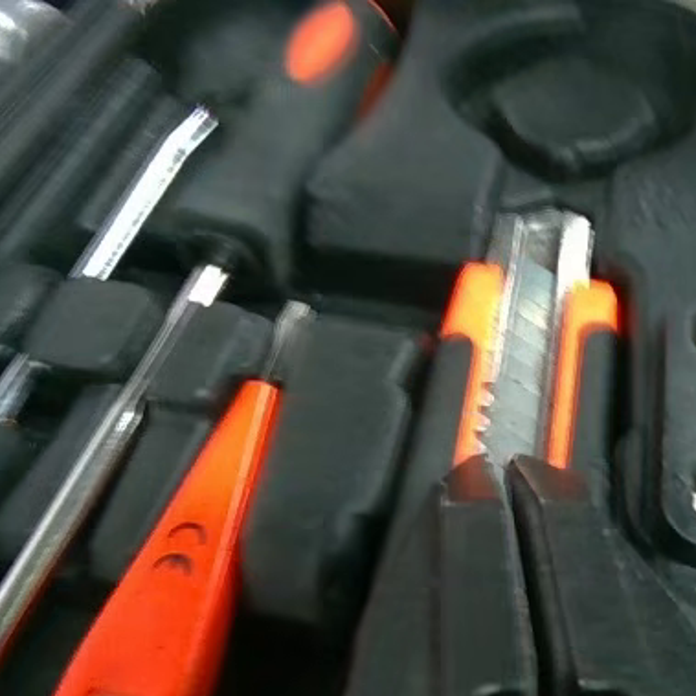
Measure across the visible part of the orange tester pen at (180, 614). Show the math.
Actual size ≈ 1.5 cm
Endpoints: (119, 584), (226, 637)
Size in the image = √((226 - 119)² + (637 - 584)²) = 119 px
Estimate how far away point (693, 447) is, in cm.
10.0
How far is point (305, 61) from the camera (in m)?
0.16
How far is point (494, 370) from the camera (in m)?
0.12
